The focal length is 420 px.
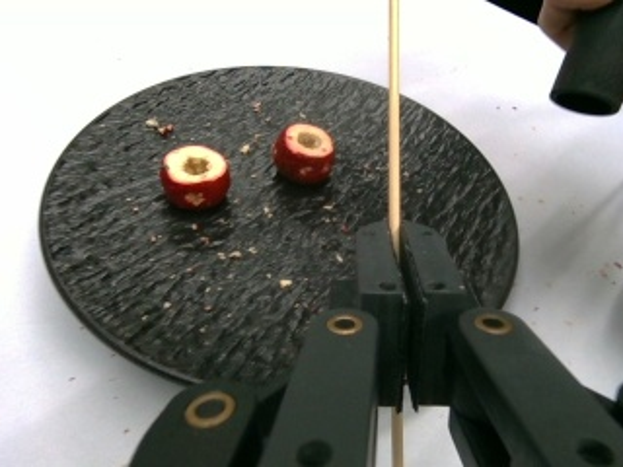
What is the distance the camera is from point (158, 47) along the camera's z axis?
31.1cm

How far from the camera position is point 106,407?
147mm

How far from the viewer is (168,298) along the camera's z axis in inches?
6.25

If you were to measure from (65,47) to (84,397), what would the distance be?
25.0 centimetres

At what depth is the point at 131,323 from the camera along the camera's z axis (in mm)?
145

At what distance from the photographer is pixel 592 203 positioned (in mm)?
245

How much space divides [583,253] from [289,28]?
28.6 cm

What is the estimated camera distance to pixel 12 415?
0.14m

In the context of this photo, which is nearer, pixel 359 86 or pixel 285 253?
pixel 285 253

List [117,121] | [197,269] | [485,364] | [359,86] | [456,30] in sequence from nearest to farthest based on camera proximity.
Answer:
[485,364]
[197,269]
[117,121]
[359,86]
[456,30]

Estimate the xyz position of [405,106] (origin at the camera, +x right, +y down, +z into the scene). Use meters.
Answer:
(0.058, -0.079, 0.256)

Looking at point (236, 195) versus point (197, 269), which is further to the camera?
point (236, 195)

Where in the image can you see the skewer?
[392,117]

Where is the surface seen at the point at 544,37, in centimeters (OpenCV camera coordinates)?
(24.2, -20.4, 41.6)

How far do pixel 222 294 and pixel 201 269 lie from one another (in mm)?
16

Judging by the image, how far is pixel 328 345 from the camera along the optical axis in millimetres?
66

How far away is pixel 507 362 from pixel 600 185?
0.853 ft

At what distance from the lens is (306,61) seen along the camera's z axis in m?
0.32
